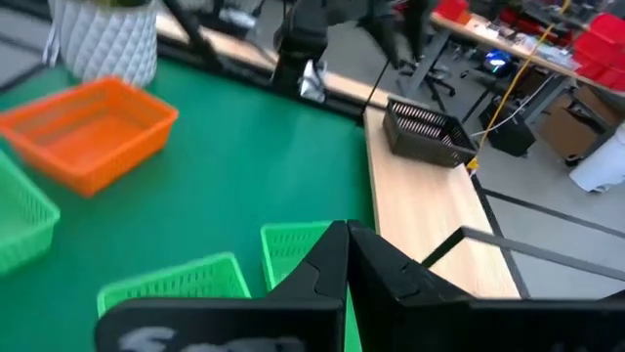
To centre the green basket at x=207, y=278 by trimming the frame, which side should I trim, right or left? right
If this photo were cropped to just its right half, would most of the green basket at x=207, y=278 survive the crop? no
